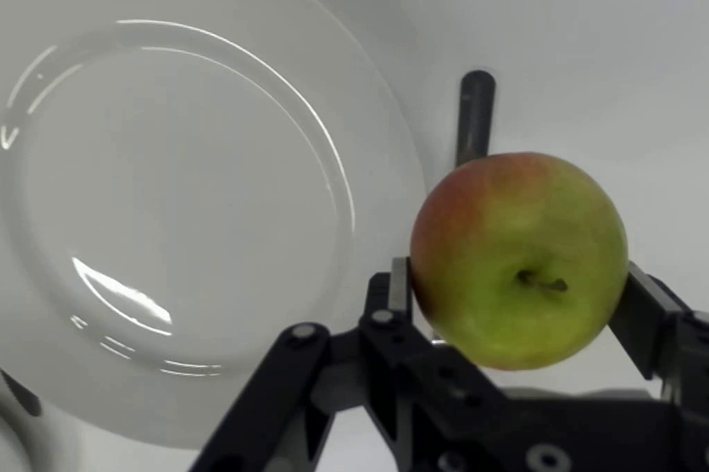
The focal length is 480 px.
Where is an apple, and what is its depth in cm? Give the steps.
Pixel: (520, 254)
Opposite edges: (410, 265), (627, 257)
Size in the image = √((627 - 410)² + (265 - 257)²) = 217 px
Actual size ≈ 6.5 cm
Depth = focal length × actual size / size in the image = 480 × 6.5 / 217 = 14.4 cm
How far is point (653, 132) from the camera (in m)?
0.23
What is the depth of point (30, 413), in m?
0.30
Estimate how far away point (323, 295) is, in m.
0.25
